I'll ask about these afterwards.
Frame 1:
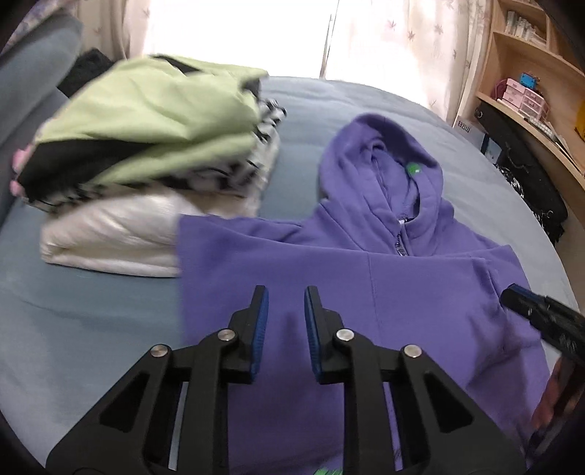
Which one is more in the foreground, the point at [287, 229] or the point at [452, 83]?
The point at [287, 229]
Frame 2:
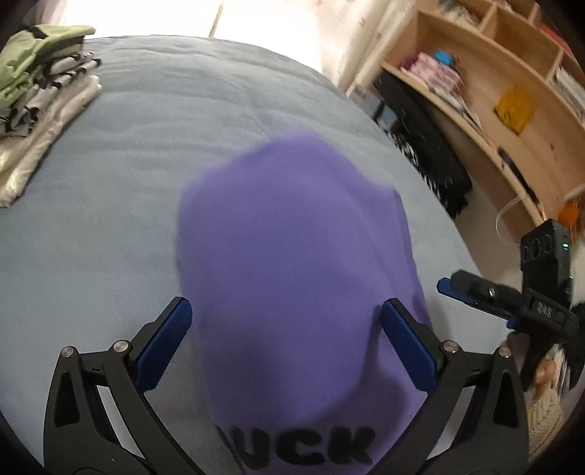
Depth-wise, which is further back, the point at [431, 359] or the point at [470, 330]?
The point at [470, 330]
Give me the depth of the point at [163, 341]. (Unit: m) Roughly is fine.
Approx. 0.08 meters
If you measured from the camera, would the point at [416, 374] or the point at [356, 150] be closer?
The point at [416, 374]
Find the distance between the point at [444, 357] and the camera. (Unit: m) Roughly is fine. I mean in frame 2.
Approx. 0.06 meters
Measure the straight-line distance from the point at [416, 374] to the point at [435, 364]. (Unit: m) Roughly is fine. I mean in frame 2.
Approx. 0.01 meters
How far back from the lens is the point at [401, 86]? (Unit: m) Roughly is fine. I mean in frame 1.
Approx. 1.02 meters
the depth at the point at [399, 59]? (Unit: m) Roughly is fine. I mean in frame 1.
Approx. 0.90 meters
